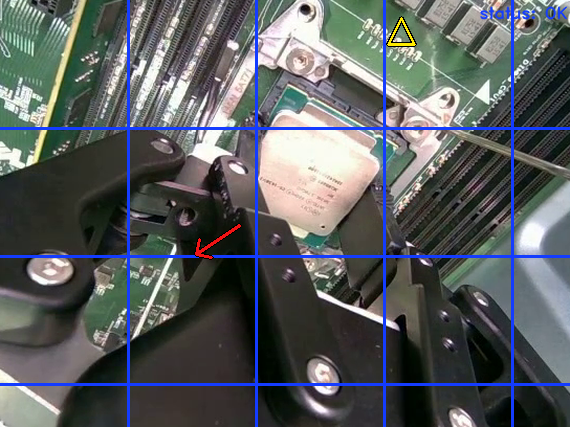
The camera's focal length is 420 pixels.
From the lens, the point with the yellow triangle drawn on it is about 13 cm away.
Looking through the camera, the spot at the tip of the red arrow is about 11 cm away.
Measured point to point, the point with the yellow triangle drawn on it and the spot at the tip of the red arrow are 9 cm apart.
